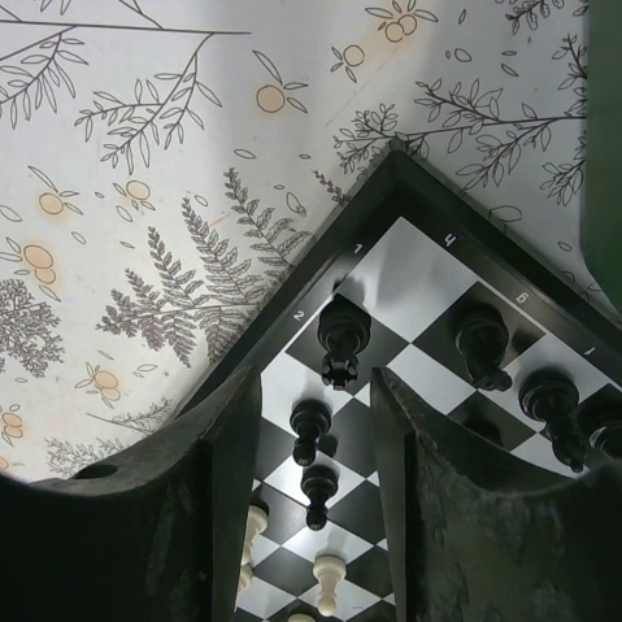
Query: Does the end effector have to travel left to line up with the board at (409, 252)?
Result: No
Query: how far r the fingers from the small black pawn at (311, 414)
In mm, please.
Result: Around 45 mm
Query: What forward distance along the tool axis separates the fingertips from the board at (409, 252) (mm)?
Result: Around 35 mm
